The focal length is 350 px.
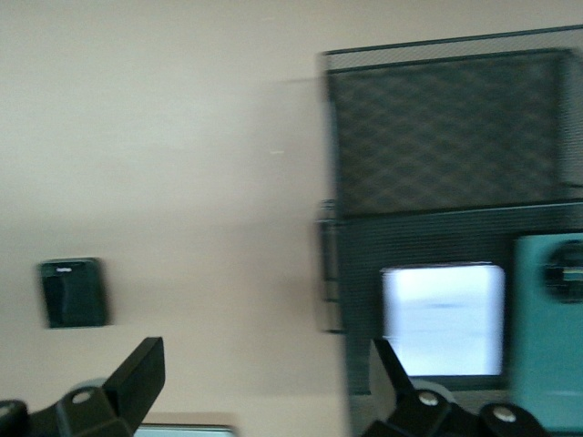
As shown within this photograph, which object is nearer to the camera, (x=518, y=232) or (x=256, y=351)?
(x=518, y=232)

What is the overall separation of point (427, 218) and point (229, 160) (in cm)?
22.6

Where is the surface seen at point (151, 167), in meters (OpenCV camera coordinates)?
(-0.159, -0.059, 0.393)

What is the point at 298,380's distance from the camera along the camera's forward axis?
41.9 centimetres

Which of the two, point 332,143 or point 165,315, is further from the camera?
point 165,315

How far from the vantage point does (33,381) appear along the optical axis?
0.445 meters

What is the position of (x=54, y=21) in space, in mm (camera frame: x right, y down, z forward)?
(-258, -214, 376)

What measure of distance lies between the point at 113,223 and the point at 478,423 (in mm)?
407

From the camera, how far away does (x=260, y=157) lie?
0.384m

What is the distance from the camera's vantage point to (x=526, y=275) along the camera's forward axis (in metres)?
0.247

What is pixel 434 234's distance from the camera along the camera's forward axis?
247 millimetres

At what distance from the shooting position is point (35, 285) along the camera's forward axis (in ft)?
1.396

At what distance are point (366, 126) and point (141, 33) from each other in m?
0.259

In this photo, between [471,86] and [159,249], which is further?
[159,249]

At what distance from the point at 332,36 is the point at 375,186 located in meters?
0.161

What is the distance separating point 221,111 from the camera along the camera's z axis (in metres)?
0.379

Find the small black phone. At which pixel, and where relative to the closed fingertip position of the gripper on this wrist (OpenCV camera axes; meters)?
(72, 292), offset (-0.250, 0.026, 0.248)

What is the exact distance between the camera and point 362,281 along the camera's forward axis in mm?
262
